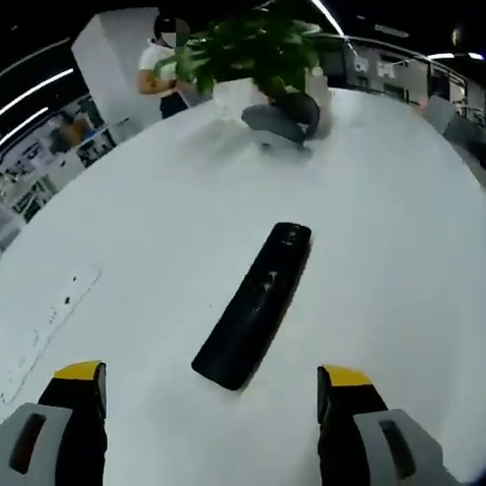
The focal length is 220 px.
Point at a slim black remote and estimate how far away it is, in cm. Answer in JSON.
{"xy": [236, 346], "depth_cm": 14.5}
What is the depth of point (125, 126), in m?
2.142
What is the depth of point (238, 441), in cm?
10.6
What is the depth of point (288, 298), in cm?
16.5
